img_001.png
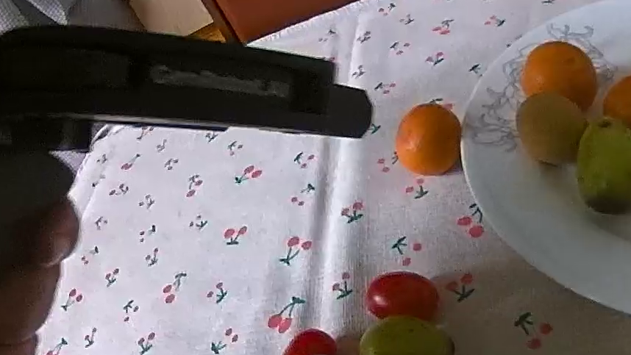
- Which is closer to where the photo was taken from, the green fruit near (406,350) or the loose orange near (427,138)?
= green fruit
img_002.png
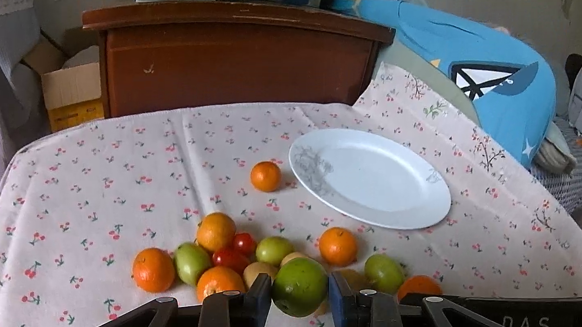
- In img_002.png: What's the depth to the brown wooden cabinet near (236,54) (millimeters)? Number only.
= 393
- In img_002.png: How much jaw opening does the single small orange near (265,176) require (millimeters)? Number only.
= 32
